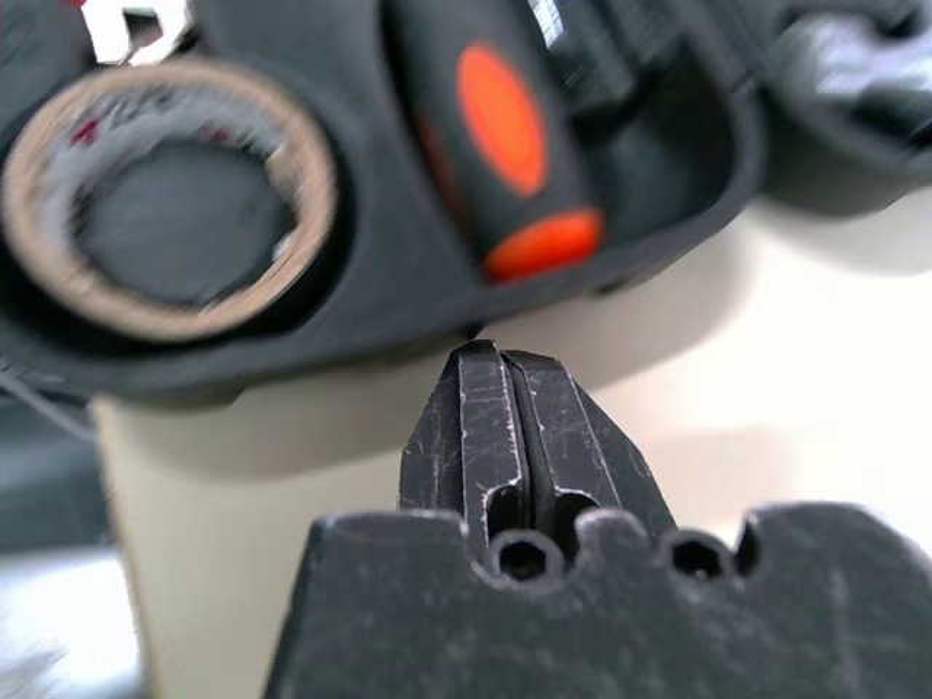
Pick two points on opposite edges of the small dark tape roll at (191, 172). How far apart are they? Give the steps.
True size ~ 5.0 cm
Edges: (61, 303), (278, 87)
Size in the image = sqrt((278 - 61)**2 + (303 - 87)**2) = 306 px
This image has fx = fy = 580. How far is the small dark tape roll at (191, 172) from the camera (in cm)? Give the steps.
Depth = focal length * true size / size in the image = 580 * 5.0 / 306 = 9.5 cm
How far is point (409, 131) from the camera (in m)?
0.112
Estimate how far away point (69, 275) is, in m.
0.089
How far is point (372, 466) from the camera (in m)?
0.108
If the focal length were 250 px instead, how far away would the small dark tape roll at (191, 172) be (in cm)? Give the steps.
Depth = focal length * true size / size in the image = 250 * 5.0 / 306 = 4.1 cm
